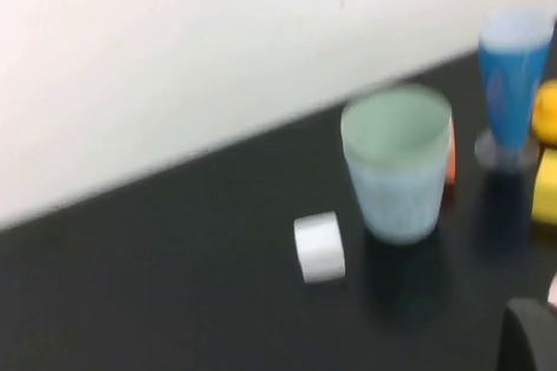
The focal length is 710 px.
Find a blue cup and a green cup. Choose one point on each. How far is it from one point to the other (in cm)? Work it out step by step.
Blue cup: pixel (515, 35), depth ≈ 54.5 cm
Green cup: pixel (396, 129), depth ≈ 55.5 cm
Gap in the image plane ≈ 11.3 cm
Depth gap = 55.5 - 54.5 = 1.0 cm
Distance = √(gap in the image plane² + depth gap²) = √(11.3² + 1.0²) = 11.3 cm
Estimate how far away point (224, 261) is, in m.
0.576
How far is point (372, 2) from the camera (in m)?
0.679
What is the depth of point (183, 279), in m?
0.568
